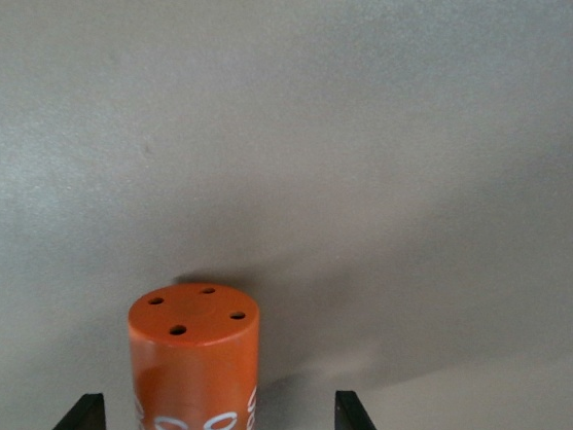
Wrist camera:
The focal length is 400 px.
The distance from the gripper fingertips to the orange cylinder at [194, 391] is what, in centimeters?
4.2
